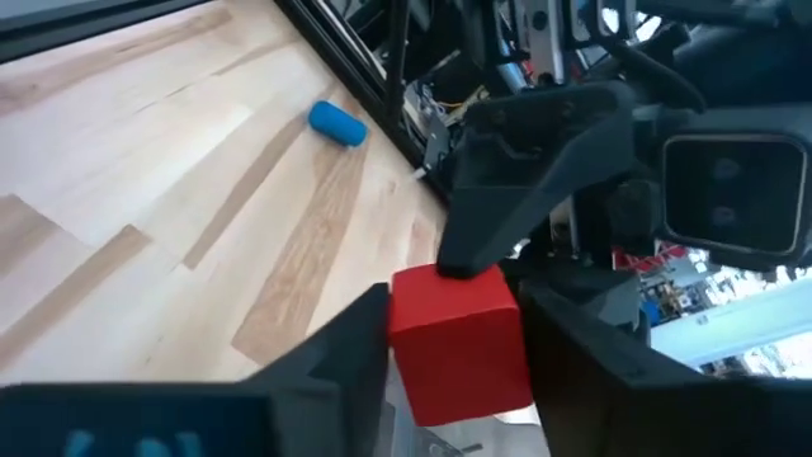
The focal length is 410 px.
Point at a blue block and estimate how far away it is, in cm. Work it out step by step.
Pixel: (331, 121)
Endpoints: (311, 110), (363, 139)
Size in the image = sqrt((363 - 311)**2 + (139 - 110)**2) = 60 px
True size ~ 6.5 cm
Depth = focal length * true size / size in the image = 410 * 6.5 / 60 = 44.4 cm
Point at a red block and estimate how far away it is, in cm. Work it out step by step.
Pixel: (454, 319)
Endpoints: (447, 279), (468, 418)
Size in the image = sqrt((468 - 447)**2 + (418 - 279)**2) = 141 px
True size ~ 3.3 cm
Depth = focal length * true size / size in the image = 410 * 3.3 / 141 = 9.6 cm
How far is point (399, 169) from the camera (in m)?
0.568
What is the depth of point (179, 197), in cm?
26.9
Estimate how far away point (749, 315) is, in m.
3.657
